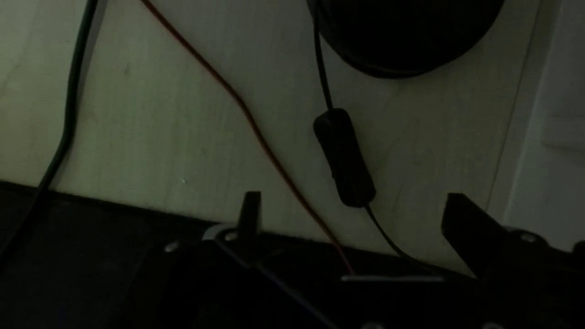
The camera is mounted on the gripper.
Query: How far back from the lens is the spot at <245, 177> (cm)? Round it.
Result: Looks like 20 centimeters.
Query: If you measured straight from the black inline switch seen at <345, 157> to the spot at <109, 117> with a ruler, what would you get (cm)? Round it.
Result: Straight line: 13 centimeters.
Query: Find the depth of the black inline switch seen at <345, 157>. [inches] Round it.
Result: It's about 8 inches away.
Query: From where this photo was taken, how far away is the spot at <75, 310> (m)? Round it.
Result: About 0.19 meters from the camera.
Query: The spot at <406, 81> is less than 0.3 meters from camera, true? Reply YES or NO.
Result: YES.
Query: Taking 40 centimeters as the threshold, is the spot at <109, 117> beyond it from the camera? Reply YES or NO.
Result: NO.
